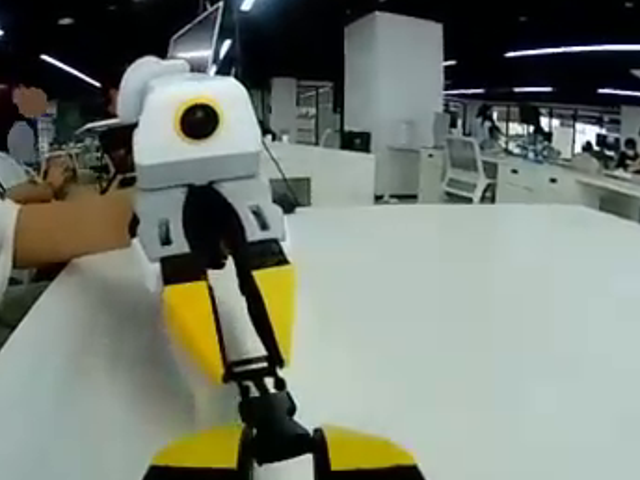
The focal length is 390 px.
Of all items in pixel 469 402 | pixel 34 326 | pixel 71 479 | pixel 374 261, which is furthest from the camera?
pixel 374 261

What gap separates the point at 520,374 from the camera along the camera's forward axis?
0.725 ft

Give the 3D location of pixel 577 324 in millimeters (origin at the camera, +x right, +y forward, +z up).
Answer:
(233, 291, -71)

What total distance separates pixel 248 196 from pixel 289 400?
13.5cm

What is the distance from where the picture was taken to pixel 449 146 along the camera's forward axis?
345.6 cm

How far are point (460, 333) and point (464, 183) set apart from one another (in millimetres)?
3262

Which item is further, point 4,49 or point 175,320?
point 4,49

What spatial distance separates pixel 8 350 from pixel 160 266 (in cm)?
14.5

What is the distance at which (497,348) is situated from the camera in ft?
0.833

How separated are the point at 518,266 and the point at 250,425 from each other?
41.3 centimetres

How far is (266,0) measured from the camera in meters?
4.454

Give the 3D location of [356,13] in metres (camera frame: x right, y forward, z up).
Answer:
(0.557, 4.772, 3.124)

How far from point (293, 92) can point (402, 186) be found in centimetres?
219.5

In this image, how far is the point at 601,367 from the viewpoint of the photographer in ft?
0.729

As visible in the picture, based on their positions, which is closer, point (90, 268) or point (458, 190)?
point (90, 268)

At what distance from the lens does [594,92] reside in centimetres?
406.9

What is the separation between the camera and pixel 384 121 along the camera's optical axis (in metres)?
4.791

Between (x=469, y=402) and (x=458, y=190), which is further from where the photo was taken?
(x=458, y=190)

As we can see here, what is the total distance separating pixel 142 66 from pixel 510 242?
1.743 ft

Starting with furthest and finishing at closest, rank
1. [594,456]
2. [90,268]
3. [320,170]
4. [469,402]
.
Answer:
[320,170] → [90,268] → [469,402] → [594,456]

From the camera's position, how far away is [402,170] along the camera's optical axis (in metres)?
4.783

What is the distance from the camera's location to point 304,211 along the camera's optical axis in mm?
693

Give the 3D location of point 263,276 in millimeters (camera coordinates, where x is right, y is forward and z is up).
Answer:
(-27, 189, -18)
